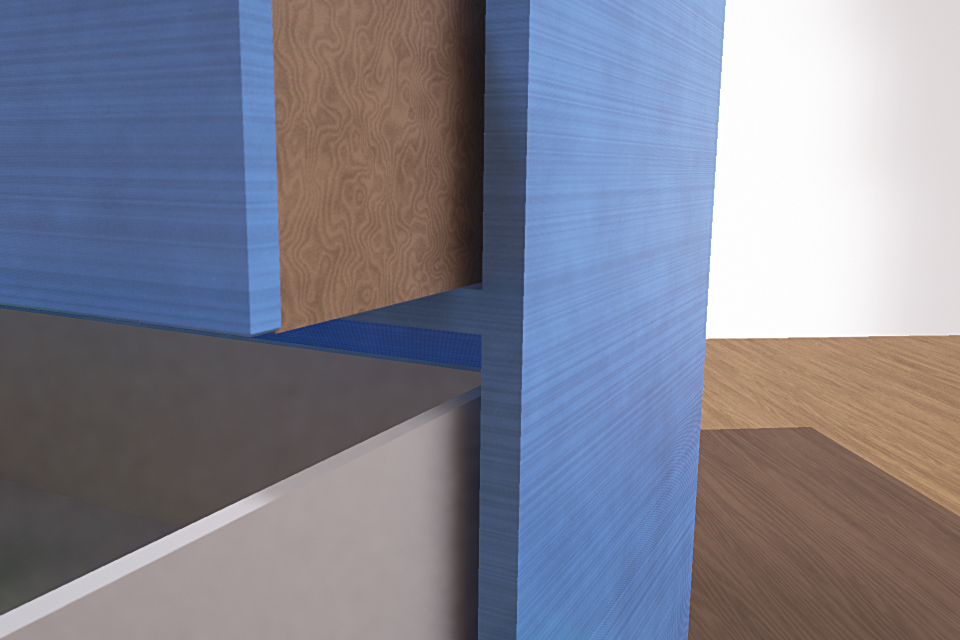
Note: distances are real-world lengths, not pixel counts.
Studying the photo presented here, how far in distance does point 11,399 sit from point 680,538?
45.6 centimetres

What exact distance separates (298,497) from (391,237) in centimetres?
8.9

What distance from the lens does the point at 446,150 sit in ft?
1.012

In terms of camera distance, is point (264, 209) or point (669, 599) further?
point (669, 599)

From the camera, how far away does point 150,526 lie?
502mm

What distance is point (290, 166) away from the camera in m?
0.233

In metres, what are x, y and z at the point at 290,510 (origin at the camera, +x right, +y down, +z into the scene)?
(-0.055, 0.055, 0.247)

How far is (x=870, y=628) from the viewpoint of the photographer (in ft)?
2.481

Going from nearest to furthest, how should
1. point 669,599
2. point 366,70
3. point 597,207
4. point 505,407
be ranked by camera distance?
point 366,70 → point 505,407 → point 597,207 → point 669,599

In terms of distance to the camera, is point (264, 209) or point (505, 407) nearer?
point (264, 209)

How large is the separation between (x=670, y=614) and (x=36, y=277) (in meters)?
0.471

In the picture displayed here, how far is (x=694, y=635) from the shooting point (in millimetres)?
741

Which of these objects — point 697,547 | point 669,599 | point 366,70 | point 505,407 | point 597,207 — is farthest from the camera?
point 697,547

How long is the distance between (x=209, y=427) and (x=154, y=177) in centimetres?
27.4

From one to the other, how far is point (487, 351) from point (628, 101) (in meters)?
0.154

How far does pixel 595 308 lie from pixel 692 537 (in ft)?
1.013

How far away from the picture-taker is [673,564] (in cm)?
57.8

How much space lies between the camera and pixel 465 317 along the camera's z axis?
327 millimetres

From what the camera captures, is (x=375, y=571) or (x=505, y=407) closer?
(x=375, y=571)

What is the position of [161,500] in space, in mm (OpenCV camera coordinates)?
(-188, 107, 505)

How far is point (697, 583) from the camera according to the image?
83.4 cm

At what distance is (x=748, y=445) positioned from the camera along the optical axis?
4.115ft

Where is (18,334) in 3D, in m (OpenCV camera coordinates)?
(-0.293, 0.009, 0.543)
